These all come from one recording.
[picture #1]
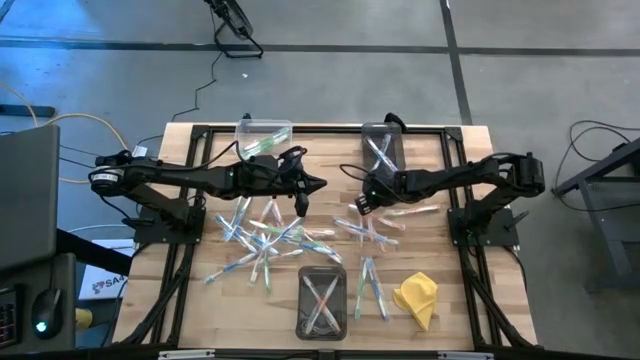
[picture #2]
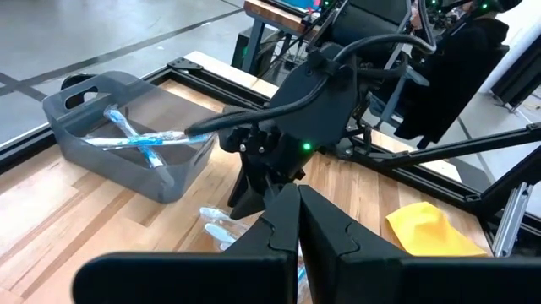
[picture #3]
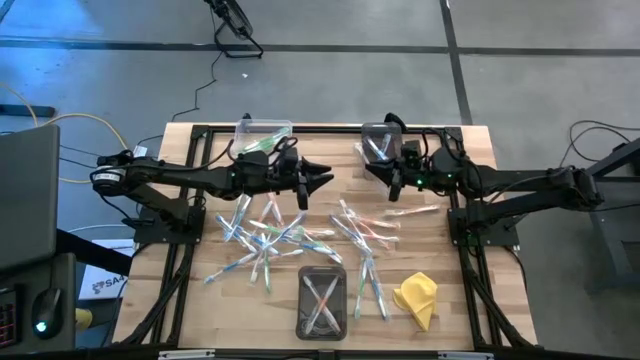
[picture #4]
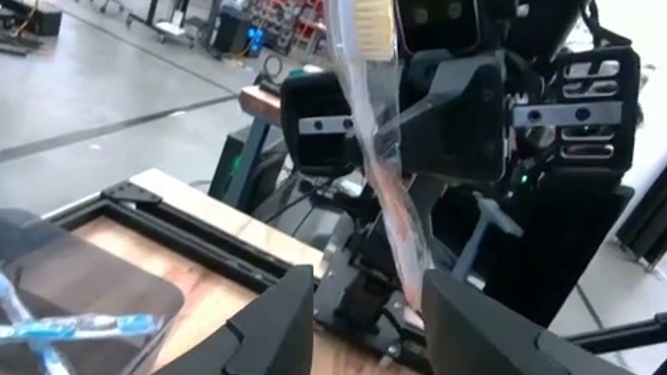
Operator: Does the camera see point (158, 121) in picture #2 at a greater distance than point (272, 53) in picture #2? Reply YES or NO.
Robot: NO
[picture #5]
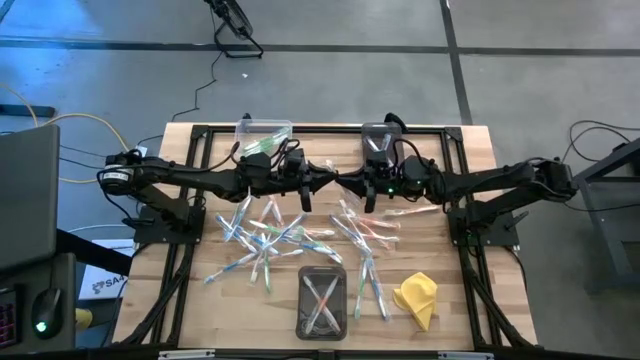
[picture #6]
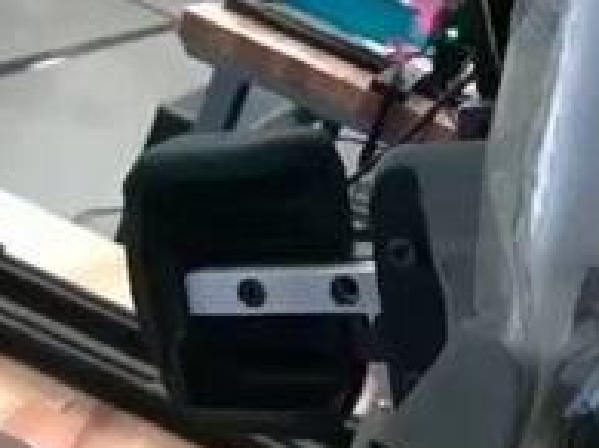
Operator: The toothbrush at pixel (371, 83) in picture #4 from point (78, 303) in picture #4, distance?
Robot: 0.43 meters
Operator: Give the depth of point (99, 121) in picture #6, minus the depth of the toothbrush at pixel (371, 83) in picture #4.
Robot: 3.37 meters
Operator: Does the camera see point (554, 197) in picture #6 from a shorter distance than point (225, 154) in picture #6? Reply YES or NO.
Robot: YES
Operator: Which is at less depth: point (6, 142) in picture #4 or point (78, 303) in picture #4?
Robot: point (78, 303) in picture #4
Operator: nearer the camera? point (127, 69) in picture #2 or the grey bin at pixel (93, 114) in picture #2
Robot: the grey bin at pixel (93, 114) in picture #2
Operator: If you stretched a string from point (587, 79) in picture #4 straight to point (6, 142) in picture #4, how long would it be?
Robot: 2.79 meters
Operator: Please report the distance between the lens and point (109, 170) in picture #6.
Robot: 3.18 meters
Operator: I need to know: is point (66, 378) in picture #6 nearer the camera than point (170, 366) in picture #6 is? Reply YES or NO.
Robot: NO
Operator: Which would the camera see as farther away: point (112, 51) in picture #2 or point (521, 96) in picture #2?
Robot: point (521, 96) in picture #2
